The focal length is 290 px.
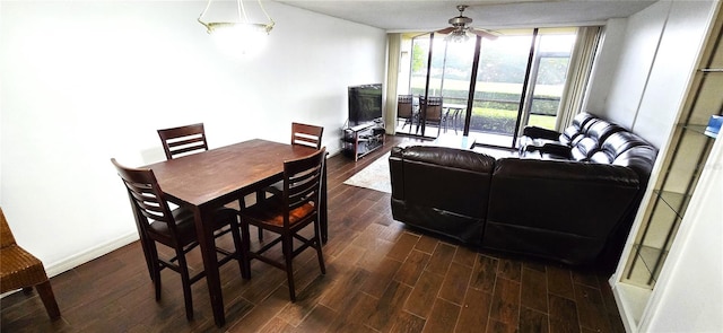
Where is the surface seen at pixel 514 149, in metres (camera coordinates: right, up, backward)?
(2.90, 0.32, -5.58)

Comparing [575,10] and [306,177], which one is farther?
[575,10]

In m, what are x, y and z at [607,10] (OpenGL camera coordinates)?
(3.05, 1.93, -3.66)

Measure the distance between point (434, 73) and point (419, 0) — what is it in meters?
3.03

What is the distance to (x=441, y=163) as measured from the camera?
2301 mm

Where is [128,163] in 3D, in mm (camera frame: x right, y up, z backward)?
(-1908, 28, -2410)

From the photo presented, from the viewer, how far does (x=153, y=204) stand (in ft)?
5.28

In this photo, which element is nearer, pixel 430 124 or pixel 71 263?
pixel 71 263

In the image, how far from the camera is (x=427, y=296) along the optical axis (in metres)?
2.01

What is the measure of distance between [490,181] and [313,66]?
3.15 meters

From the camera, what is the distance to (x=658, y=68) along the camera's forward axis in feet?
9.41

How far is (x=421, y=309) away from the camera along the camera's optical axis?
6.22 ft

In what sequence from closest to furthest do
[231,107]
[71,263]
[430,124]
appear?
[71,263], [231,107], [430,124]

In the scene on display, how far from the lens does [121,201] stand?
8.02 feet

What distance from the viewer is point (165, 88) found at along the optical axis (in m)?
2.54

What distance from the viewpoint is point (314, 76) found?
441 cm

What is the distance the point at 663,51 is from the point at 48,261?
5.45m

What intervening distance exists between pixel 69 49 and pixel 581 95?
6248mm

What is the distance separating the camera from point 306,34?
4066 mm

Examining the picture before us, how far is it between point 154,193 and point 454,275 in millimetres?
2017

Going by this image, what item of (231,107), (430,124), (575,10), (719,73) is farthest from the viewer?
(430,124)

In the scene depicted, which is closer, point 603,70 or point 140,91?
point 140,91

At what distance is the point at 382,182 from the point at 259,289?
227cm
